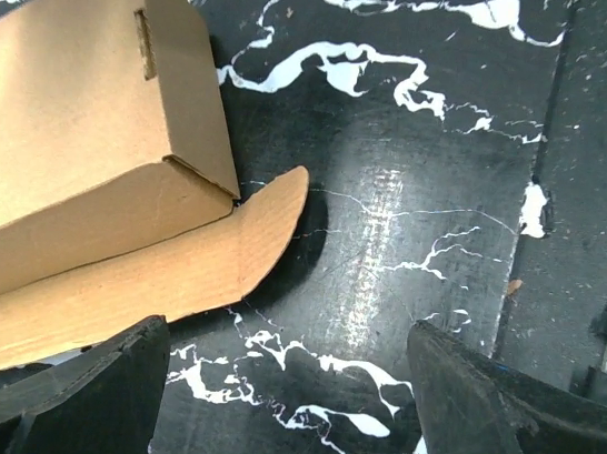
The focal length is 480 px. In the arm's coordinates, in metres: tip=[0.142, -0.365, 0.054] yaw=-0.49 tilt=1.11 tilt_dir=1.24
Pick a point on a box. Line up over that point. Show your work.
Box: pixel (37, 182)
Spot straight below the gripper: (320, 336)
Error right in the image: about -0.090 m
Error up in the image: about 0.054 m
Image right, in the arm's axes = (cos(yaw), sin(yaw)) = (cos(-0.49), sin(-0.49)) = (0.882, -0.471)
Image up, in the arm's axes = (-sin(yaw), cos(yaw)) = (0.471, 0.882)
Move = error right * image right + error up * image up = -0.090 * (0.882, -0.471) + 0.054 * (0.471, 0.882) = (-0.054, 0.090) m
New position = tip + move = (0.142, -0.365) + (-0.054, 0.090) = (0.088, -0.275) m
Distance to move = sqrt((-0.054)^2 + 0.090^2) = 0.105 m
Lined up before moving (within 0.02 m)? 0.105 >= 0.02, so no
